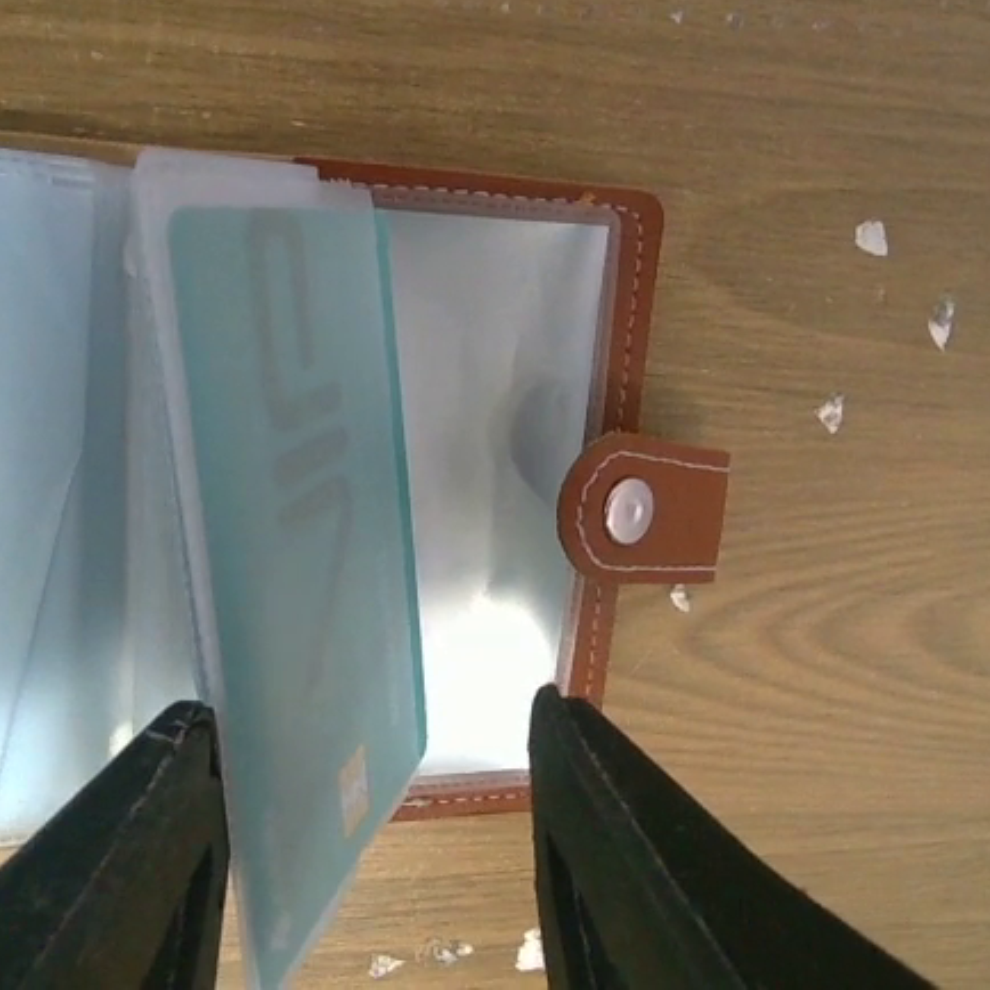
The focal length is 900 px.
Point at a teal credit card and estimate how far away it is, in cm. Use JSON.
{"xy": [286, 315], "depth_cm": 10.7}
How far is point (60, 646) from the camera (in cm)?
12.4
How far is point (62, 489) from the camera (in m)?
0.122
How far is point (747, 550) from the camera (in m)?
0.158
